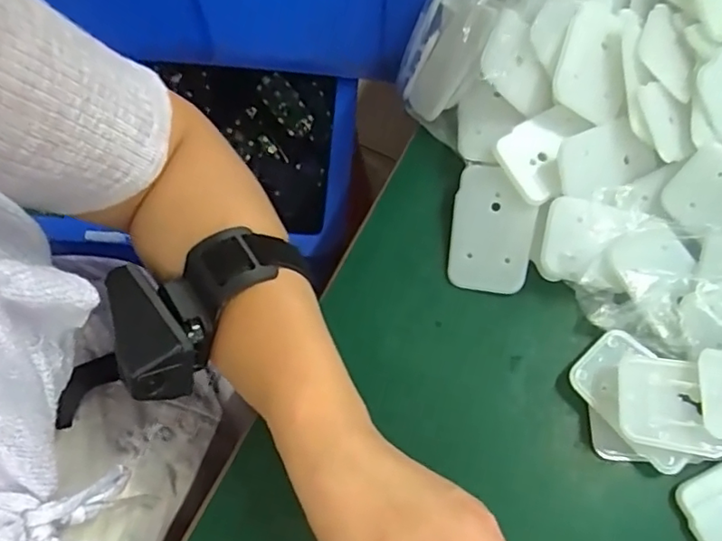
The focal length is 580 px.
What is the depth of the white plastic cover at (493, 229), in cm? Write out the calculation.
Edge pixels: (492, 165), (492, 294)
Physical size ≈ 7.1 cm
Size in the image = 294 − 165 = 129 px
Depth = focal length × physical size ÷ size in the image = 580 × 7.1 ÷ 129 = 31.9 cm
